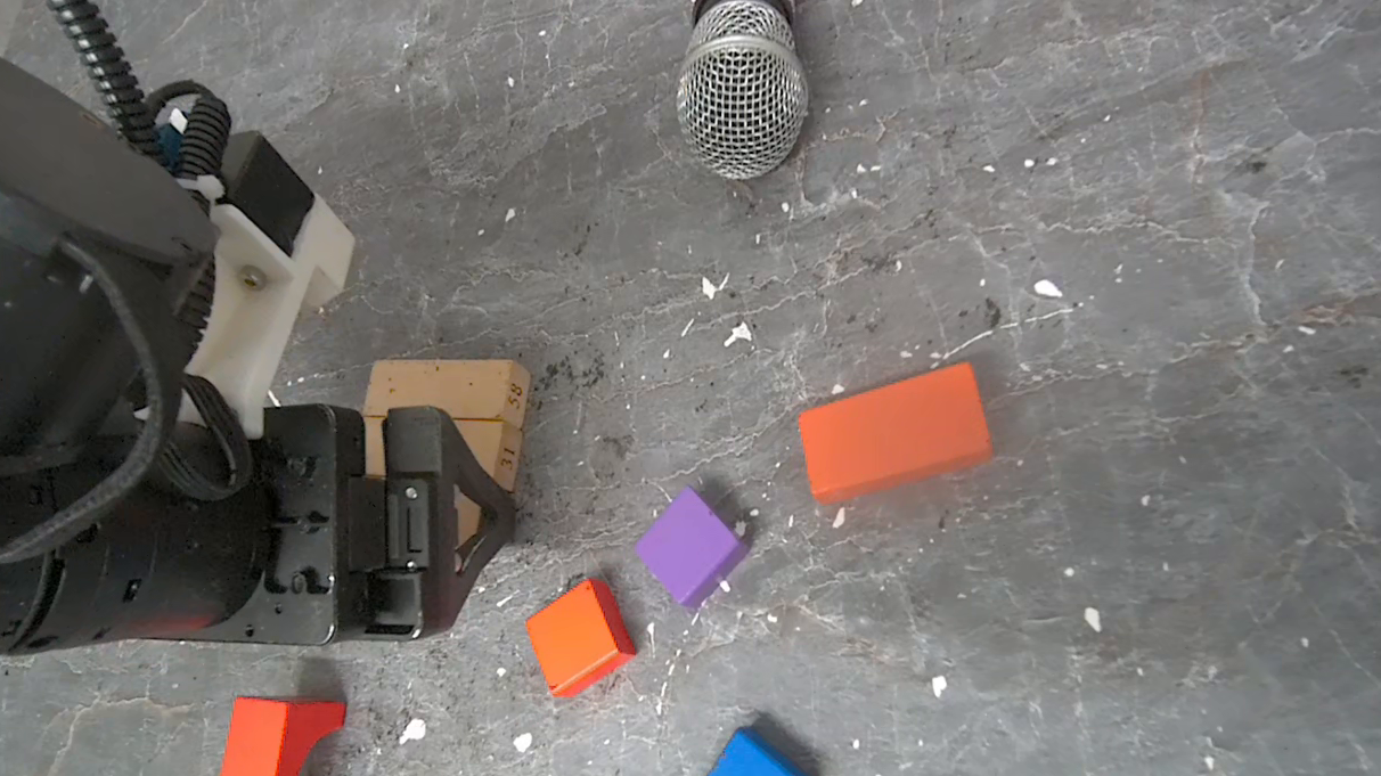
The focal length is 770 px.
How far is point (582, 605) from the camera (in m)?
0.280
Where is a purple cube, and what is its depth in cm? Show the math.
Pixel: (692, 548)
Edge pixels: (658, 518), (720, 580)
Apparent size = sqrt((720 - 658)**2 + (580 - 518)**2) = 88 px
Actual size ~ 3.1 cm
Depth = focal length * actual size / apparent size = 770 * 3.1 / 88 = 27.1 cm
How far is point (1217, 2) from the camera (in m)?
0.264
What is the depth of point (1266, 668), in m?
0.218
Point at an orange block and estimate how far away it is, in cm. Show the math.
Pixel: (912, 430)
Edge pixels: (805, 458), (982, 410)
Apparent size = sqrt((982 - 805)**2 + (458 - 410)**2) = 183 px
Actual size ~ 6.0 cm
Depth = focal length * actual size / apparent size = 770 * 6.0 / 183 = 25.2 cm
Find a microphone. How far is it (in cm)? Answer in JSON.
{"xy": [744, 88], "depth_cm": 27.0}
